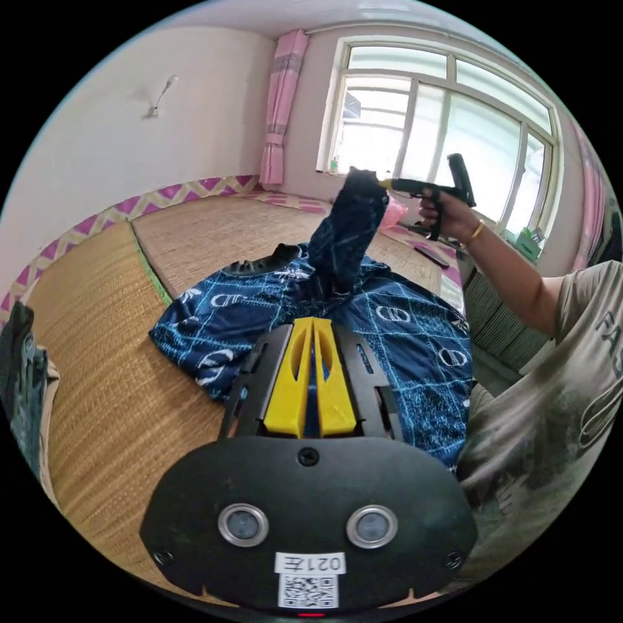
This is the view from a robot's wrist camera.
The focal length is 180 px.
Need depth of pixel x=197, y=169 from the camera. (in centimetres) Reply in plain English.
Pixel x=197, y=169 appears at a camera distance of 119.1 centimetres.
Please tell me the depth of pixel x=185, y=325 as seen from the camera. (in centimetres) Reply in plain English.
The distance from the camera to pixel x=185, y=325 is 28.5 centimetres.
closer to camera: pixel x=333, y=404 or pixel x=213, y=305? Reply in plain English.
For pixel x=333, y=404 versus pixel x=213, y=305, closer to the camera is pixel x=333, y=404.
